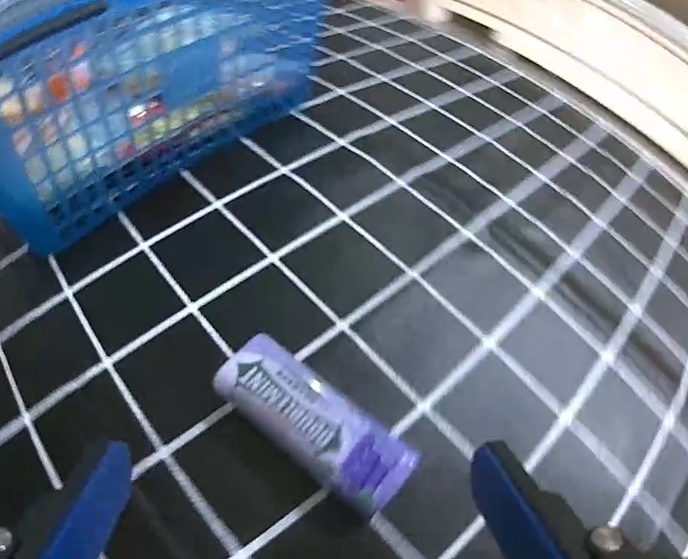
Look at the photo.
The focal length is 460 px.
Which is farther from the spot the photo was taken from, the gridded table at (522, 296) or the spot at pixel (591, 394)? Answer in a sentence.
Checking the gridded table at (522, 296) against the spot at pixel (591, 394), the farther from the camera turns out to be the gridded table at (522, 296).

Quick one: depth of the spot at pixel (353, 224) in cm? Roughly is fine. Use a full sentence.
The distance from the camera to the spot at pixel (353, 224) comes out to 24 cm.

What distance is the spot at pixel (316, 8) from the camera at in cm? Roughly is fine. Answer in a sentence.
Seen from the camera, the spot at pixel (316, 8) lies at a depth of 24 cm.

Where along the depth axis is the blue basket at (120, 58), counting from the camera in cm? Roughly is fine. Answer in a sentence.
The estimated depth of the blue basket at (120, 58) from the camera is 16 cm.

Estimate the camera's range to the Doublemint tube at (317, 423). I need it in cm. Roughly is fine. Answer in a sentence.
In this image, the depth of the Doublemint tube at (317, 423) is roughly 15 cm.

How far is the Doublemint tube at (317, 423) to the gridded table at (522, 296) in cm? Roughly is fine. Answer in a sentence.
The direct distance between the Doublemint tube at (317, 423) and the gridded table at (522, 296) works out to 13 cm.

Next, the distance between the blue basket at (120, 58) and the spot at pixel (591, 394). I need it in cm. Roughly is fine. Answer in a sentence.
The estimated distance from the spot at pixel (591, 394) to the blue basket at (120, 58) is 26 cm.

Kindly provide the distance between the spot at pixel (316, 8) and the spot at pixel (105, 204). I need it in cm. Roughly is fine. Answer in a sentence.
From the spot at pixel (316, 8) to the spot at pixel (105, 204) it is 17 cm.

